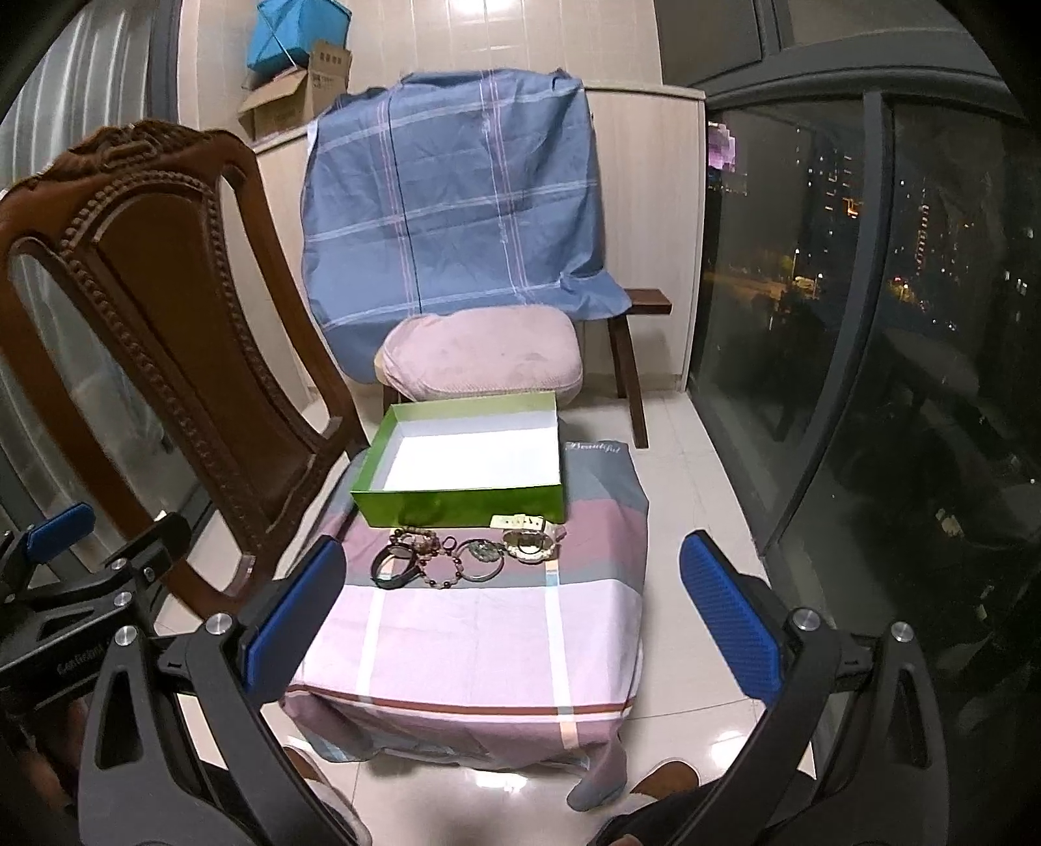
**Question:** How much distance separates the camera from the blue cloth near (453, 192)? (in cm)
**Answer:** 104.4 cm from the camera.

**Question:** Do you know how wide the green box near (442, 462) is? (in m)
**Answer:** That'd be about 0.293 m.

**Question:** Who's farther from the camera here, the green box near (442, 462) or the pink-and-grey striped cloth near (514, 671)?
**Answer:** The farther one is the green box.

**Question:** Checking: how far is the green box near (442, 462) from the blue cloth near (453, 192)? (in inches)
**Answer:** It comes to 34.0 in.

